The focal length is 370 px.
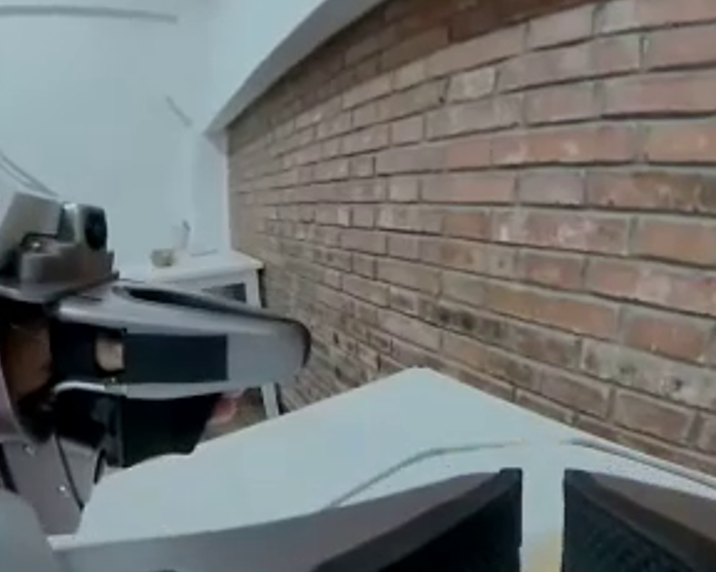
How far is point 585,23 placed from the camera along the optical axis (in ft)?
1.25

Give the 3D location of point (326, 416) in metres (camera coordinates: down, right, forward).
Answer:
(0.162, -0.045, 0.488)

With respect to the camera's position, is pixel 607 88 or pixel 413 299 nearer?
pixel 607 88

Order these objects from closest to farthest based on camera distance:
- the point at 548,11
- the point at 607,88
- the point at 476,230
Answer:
the point at 607,88, the point at 548,11, the point at 476,230

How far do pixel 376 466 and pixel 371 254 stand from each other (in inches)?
23.91

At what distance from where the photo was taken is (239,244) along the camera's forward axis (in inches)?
87.57

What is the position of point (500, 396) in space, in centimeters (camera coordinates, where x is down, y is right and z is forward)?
(19.7, 23.6, 60.9)

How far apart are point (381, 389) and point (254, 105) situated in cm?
167.8

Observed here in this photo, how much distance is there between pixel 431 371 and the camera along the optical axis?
1.863 ft

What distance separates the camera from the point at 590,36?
1.245 feet

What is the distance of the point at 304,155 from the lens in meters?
1.27

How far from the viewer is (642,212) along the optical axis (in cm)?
35.1

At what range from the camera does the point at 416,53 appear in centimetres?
71.2

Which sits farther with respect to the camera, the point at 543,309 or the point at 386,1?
the point at 386,1

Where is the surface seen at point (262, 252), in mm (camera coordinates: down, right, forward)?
(-147, -428, 1804)

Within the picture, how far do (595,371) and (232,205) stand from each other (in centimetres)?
224.6

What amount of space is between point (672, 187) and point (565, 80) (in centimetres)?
22.2

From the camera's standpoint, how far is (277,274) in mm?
1641

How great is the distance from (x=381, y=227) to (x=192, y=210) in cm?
189.2

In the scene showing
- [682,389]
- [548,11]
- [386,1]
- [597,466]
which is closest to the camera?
[597,466]

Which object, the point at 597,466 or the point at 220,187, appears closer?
the point at 597,466

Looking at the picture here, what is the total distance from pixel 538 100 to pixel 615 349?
37.8 cm

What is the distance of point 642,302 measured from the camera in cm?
36.1
